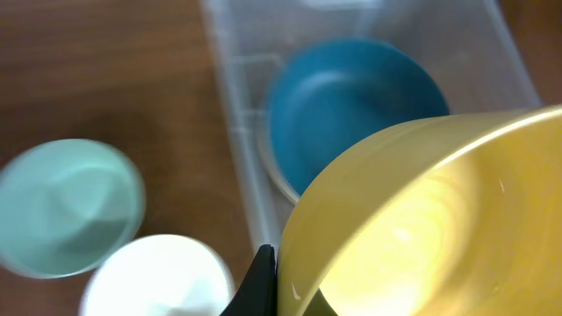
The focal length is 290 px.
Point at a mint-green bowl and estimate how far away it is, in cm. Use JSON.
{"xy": [73, 188], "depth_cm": 29.6}
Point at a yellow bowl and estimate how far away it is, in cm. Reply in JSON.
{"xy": [422, 235], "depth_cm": 11.7}
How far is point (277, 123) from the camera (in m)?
0.313
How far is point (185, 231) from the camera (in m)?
0.307
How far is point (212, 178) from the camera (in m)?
0.326
